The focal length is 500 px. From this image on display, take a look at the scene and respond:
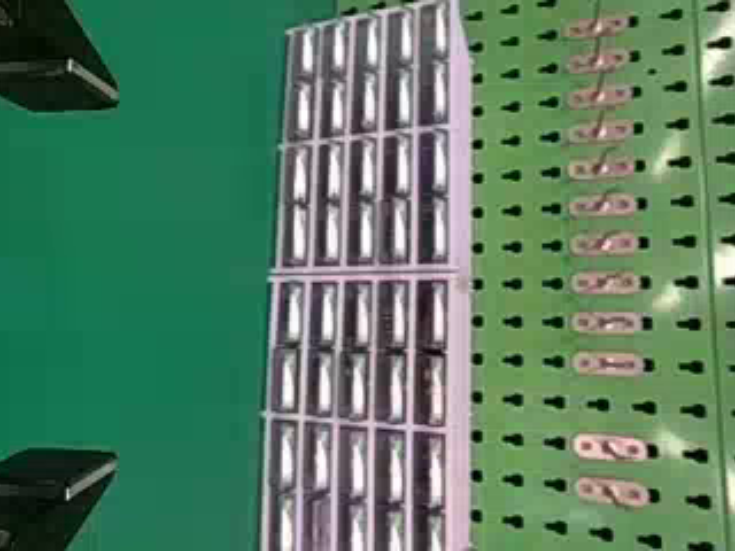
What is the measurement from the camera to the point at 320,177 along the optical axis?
0.60m

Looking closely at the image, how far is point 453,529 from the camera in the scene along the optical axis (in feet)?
1.70

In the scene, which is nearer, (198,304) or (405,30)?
(198,304)

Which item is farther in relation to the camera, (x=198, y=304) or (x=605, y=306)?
(x=605, y=306)

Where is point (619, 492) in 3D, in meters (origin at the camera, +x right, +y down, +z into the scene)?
(0.292, 0.252, 0.579)

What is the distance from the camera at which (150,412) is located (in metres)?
0.41

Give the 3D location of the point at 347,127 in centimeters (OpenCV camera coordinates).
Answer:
(-2.4, -17.8, 59.5)

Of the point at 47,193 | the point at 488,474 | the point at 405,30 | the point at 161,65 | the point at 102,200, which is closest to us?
the point at 47,193

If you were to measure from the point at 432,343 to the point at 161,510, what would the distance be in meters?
0.30

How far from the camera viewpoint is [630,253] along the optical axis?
2.015ft

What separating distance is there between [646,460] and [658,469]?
0.049ft

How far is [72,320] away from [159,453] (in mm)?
146

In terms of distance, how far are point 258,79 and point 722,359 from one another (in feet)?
2.05

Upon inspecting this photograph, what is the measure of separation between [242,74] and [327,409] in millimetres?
386

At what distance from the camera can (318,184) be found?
595mm

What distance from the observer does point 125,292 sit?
0.39 m

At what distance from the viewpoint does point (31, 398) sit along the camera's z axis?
31.2 centimetres

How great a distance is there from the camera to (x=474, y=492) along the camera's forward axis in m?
0.63

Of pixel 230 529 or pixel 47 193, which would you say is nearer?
pixel 47 193

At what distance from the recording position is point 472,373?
65.1 cm

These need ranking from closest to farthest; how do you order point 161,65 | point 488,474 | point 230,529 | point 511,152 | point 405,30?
point 161,65 < point 230,529 < point 405,30 < point 488,474 < point 511,152

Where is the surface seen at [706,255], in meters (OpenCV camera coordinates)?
(0.397, -0.023, 0.591)

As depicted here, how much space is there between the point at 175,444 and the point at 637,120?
2.149 feet
